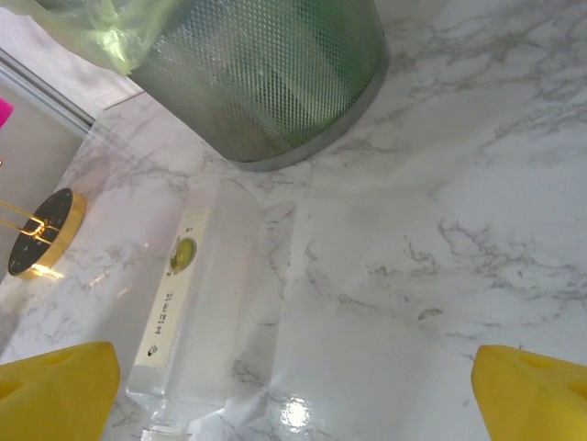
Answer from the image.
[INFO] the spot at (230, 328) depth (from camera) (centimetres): 28
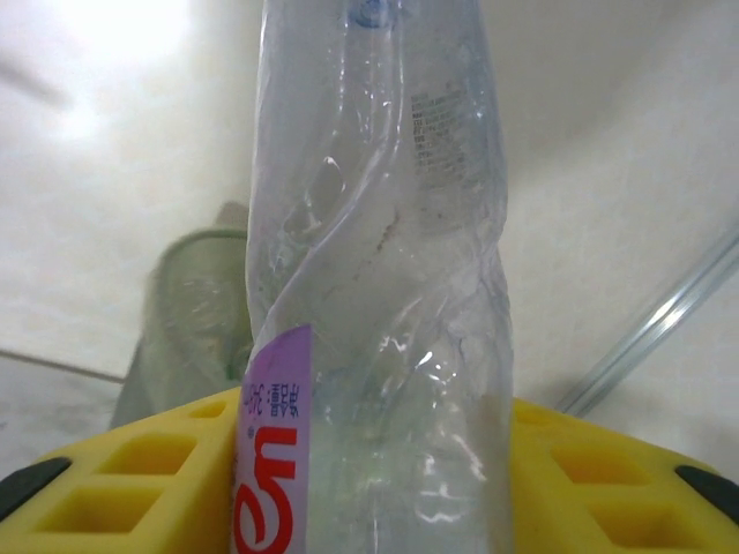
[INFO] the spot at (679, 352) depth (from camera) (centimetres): 71
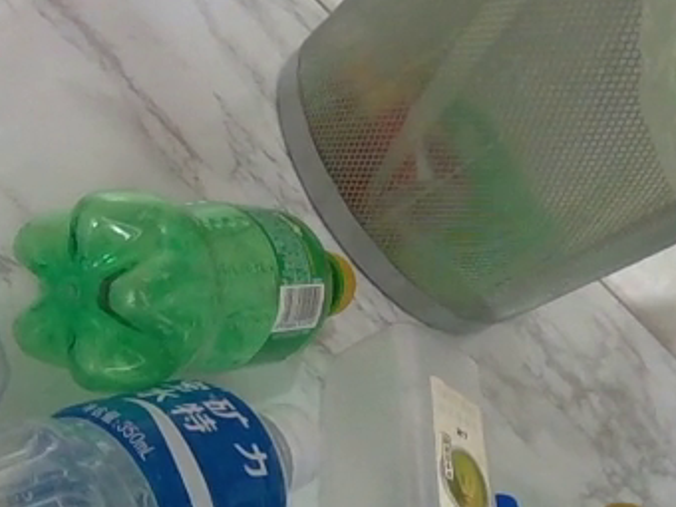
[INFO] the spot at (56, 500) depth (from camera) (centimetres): 17
